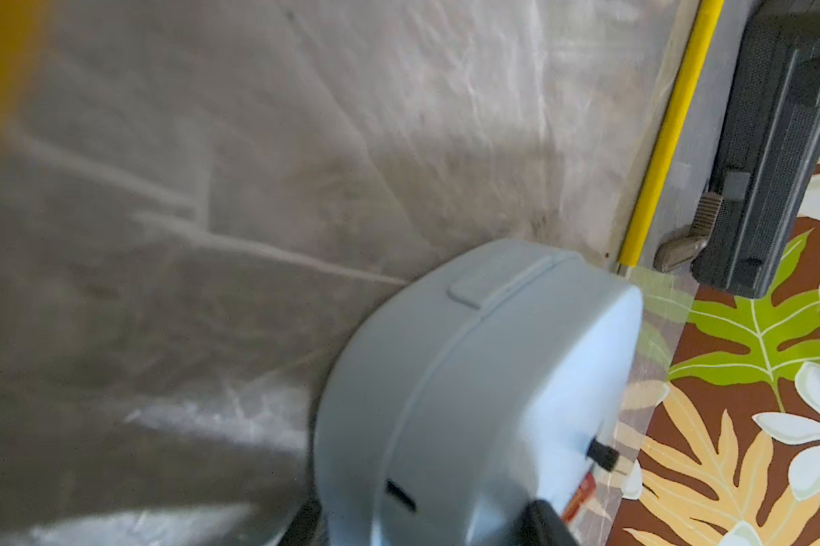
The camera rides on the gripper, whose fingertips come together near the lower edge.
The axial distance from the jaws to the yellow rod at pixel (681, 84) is 175 millimetres.
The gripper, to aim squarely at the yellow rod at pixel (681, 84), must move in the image up.
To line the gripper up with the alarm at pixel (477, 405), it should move 9 millimetres to the right and 34 millimetres up.
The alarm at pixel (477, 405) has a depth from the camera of 78 millimetres.
